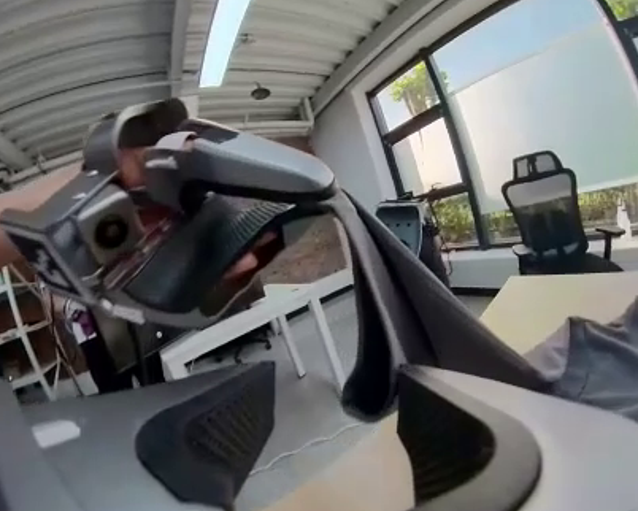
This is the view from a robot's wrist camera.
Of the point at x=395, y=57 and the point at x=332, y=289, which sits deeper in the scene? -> The point at x=332, y=289 is the farther one.
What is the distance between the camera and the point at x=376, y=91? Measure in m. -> 2.55m, roughly.
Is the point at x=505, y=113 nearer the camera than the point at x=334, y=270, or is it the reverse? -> I'd say the point at x=505, y=113.
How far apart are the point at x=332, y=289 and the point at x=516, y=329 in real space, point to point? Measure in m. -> My estimate is 3.17m.
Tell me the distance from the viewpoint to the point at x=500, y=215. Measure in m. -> I'd say 1.88m.
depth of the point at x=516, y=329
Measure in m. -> The depth is 0.36m.
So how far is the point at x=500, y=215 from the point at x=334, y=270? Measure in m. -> Around 2.32m.
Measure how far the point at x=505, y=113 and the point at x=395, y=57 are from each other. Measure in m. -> 1.25m
